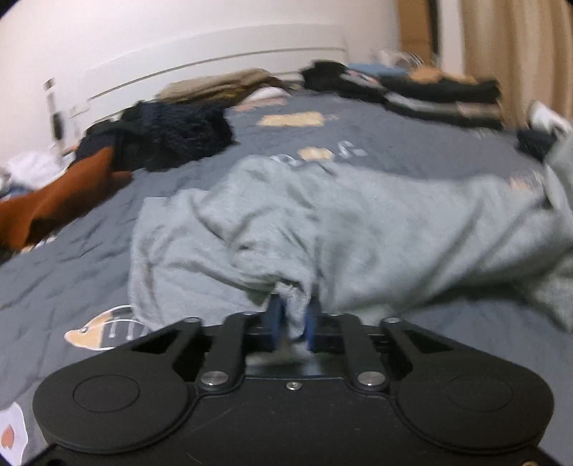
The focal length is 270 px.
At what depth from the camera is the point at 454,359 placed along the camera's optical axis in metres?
0.061

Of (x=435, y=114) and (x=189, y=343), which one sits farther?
(x=435, y=114)

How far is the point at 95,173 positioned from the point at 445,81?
35.92 inches

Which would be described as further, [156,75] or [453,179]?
[156,75]

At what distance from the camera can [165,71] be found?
1.241m

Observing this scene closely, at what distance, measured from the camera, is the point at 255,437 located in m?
0.042

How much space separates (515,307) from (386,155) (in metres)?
0.339

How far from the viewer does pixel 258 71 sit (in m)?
1.300

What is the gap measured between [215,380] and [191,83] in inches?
56.36

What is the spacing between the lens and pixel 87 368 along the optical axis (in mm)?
50

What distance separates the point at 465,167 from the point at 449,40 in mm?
1700

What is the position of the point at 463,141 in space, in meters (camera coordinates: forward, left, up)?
(0.477, -0.372, 0.208)

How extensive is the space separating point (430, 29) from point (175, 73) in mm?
1741

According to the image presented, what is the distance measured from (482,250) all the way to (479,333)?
0.053m

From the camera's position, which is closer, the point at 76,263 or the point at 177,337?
the point at 177,337

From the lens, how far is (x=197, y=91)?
3.642 ft

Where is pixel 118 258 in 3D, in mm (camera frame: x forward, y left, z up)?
(243, 189, -24)

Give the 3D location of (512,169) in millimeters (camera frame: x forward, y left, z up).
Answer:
(349, -390, 119)

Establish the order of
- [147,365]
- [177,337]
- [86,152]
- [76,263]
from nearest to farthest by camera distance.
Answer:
[147,365] → [177,337] → [76,263] → [86,152]

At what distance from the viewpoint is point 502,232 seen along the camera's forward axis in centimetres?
13.5

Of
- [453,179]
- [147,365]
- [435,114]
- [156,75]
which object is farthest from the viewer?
[156,75]

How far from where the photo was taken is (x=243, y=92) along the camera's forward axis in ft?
4.026

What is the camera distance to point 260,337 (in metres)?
0.094
